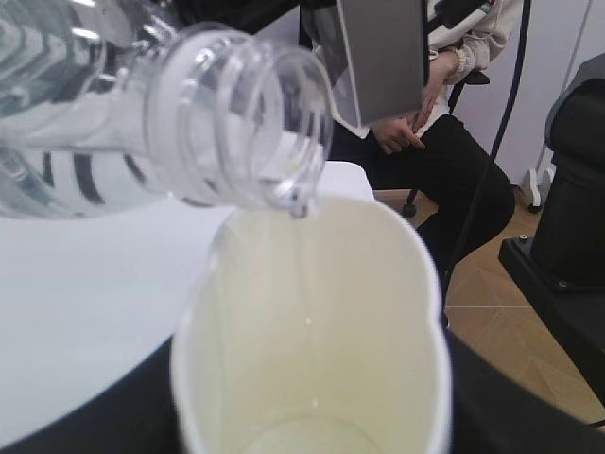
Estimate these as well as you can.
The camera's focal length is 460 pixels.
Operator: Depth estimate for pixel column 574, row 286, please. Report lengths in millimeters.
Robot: 355 mm
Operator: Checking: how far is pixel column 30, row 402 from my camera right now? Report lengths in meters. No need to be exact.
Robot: 0.32 m
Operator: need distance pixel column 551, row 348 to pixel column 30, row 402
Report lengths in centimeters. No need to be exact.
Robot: 127 cm
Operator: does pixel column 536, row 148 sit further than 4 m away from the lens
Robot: no
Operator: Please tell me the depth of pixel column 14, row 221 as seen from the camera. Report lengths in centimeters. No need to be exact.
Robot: 51 cm
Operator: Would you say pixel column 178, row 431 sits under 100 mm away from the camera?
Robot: yes
